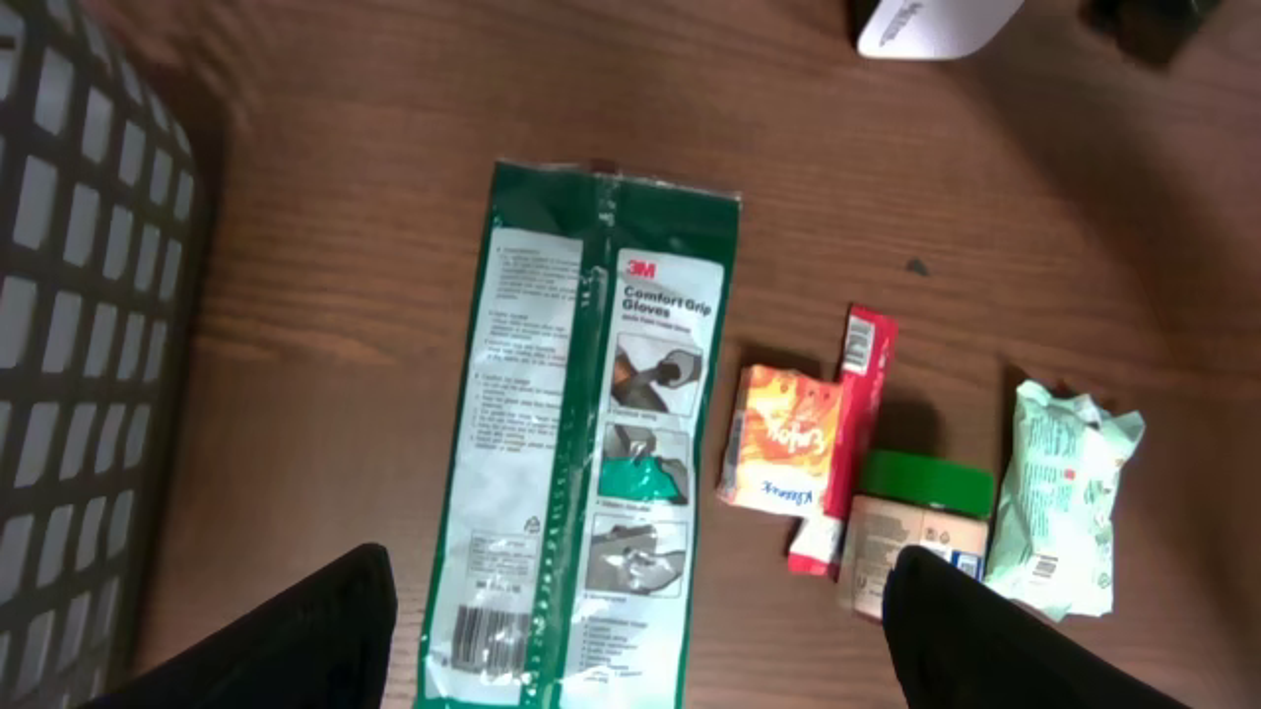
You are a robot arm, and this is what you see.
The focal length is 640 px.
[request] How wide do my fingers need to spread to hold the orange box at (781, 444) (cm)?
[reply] Approx. 6 centimetres
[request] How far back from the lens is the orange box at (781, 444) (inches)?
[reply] Approx. 13 inches
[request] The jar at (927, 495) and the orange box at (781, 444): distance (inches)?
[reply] Approx. 3 inches
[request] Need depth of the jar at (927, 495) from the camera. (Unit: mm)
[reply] Approx. 310 millimetres
